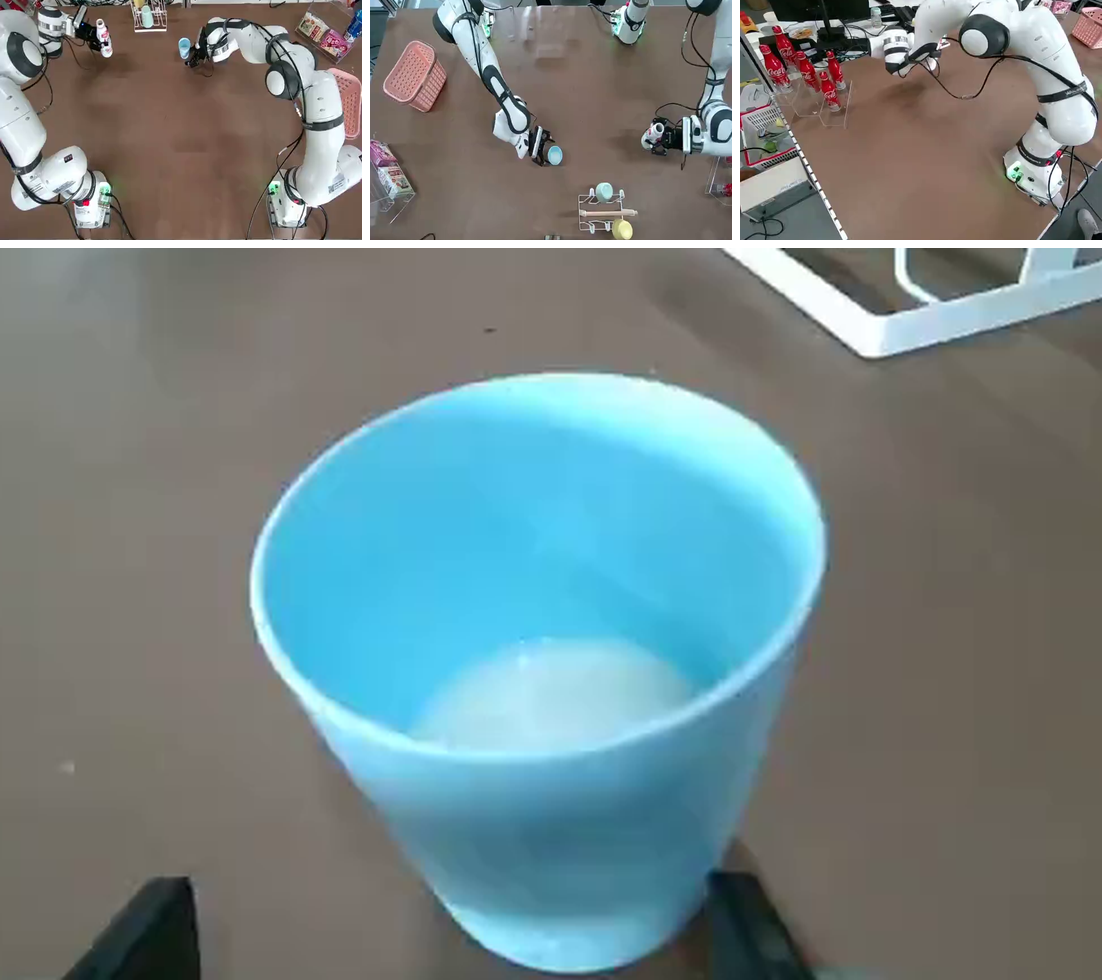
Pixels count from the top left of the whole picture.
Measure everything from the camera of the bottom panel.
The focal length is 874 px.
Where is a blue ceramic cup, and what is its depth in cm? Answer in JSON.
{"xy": [543, 673], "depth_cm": 17.4}
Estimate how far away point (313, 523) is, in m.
0.140
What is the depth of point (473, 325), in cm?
34.4
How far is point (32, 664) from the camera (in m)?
0.234
